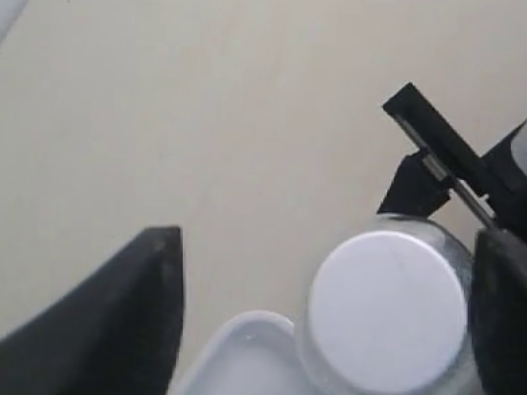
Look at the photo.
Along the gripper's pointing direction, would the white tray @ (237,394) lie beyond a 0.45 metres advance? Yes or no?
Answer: No
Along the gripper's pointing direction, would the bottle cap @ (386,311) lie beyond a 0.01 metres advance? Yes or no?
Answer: Yes
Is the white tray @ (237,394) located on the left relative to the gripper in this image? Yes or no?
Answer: Yes
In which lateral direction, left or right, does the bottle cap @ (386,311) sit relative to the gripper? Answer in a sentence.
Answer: With respect to the fingers, the bottle cap @ (386,311) is located on the right.
